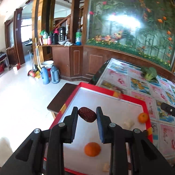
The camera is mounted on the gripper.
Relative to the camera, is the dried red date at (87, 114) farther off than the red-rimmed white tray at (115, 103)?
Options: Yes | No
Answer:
No
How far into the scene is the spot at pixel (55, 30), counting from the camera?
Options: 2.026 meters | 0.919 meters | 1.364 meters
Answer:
1.364 meters
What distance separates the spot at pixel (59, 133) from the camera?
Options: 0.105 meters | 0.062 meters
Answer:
0.062 meters
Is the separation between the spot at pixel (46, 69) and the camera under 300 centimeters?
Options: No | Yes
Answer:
Yes
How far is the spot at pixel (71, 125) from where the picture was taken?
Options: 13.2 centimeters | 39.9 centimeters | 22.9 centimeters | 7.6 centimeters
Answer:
7.6 centimeters
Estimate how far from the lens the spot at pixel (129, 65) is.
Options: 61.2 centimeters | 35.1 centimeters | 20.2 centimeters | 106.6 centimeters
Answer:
61.2 centimeters
